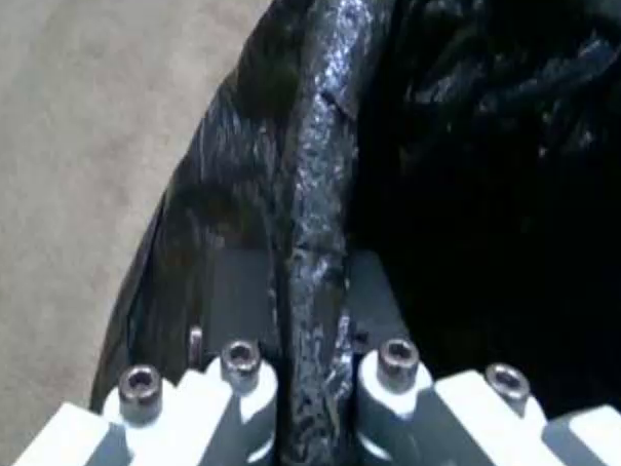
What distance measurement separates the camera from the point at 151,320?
13.6 cm

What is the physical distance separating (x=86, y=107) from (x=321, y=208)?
665mm

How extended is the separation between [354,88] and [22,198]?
22.22 inches

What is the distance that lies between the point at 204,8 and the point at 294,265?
90.0cm

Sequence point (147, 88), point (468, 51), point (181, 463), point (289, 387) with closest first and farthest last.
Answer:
point (181, 463)
point (289, 387)
point (468, 51)
point (147, 88)

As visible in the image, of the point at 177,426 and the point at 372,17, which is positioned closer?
the point at 177,426

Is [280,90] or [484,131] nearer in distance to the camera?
[280,90]

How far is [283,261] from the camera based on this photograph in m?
0.10

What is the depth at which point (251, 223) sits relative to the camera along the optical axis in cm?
12.4

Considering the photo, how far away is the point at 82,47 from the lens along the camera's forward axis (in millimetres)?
744

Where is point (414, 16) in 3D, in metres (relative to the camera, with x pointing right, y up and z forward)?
(0.028, 0.045, 0.145)

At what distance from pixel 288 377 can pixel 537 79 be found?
0.431ft

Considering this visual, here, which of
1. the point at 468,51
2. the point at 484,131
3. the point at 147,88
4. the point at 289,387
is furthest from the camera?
the point at 147,88

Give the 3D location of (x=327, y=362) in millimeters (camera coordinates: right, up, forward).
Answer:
(3, -18, 94)

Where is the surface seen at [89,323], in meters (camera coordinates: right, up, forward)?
(-0.231, -0.072, 0.501)

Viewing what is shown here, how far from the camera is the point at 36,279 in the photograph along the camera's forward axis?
507mm

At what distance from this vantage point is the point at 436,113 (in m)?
0.17

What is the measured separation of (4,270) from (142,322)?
0.46 m

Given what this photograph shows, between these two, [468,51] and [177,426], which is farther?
[468,51]

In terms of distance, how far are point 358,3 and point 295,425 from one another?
0.07m

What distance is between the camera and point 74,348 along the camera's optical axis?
480mm

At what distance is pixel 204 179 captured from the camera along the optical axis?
0.14m

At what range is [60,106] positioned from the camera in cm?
65.8
